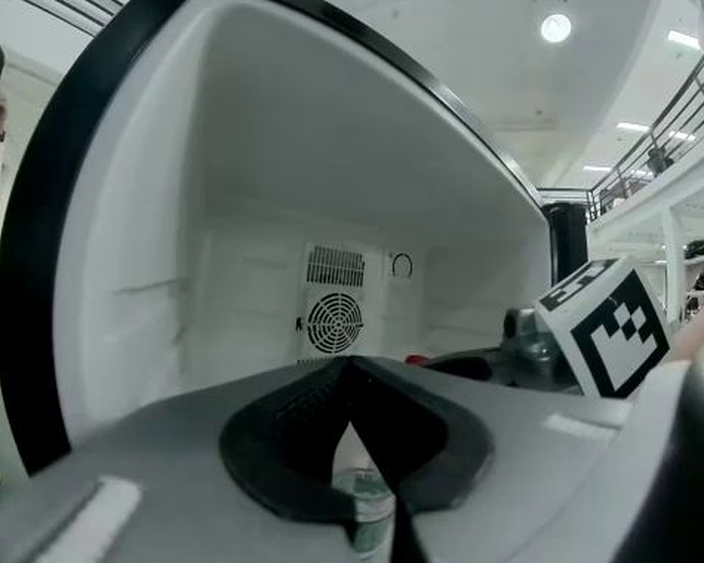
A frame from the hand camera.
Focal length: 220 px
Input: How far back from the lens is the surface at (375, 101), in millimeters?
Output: about 89 mm
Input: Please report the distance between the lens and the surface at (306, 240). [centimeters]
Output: about 27.7 cm
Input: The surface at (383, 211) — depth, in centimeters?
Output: about 23.9 cm
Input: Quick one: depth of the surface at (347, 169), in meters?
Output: about 0.160 m
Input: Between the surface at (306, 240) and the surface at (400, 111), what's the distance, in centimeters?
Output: about 20.4 cm
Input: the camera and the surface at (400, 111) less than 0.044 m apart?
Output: nope
